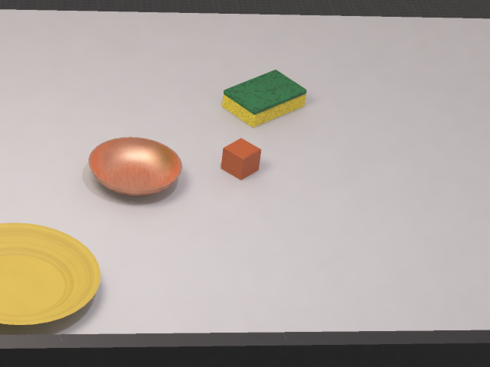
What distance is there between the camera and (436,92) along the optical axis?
254.5cm

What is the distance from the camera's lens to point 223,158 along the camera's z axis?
7.665 feet

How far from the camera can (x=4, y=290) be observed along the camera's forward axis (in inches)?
82.95

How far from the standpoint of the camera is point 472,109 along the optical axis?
2520 millimetres

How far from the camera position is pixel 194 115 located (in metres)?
2.441

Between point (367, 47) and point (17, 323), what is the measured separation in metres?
0.789

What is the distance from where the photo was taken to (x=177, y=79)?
8.223 feet

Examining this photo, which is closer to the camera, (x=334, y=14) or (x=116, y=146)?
(x=116, y=146)

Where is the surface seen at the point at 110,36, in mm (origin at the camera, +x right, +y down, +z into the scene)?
(-180, -197, 2577)

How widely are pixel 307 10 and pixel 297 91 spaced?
1.811 metres

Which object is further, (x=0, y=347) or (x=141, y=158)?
(x=141, y=158)

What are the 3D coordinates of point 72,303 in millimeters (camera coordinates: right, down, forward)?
(-187, 130, 2083)

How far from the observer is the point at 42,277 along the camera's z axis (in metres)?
2.133

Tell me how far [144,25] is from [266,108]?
27.2 centimetres

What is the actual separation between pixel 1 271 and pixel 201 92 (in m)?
0.465

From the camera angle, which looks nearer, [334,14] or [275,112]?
[275,112]

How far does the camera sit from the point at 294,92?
245.9 centimetres
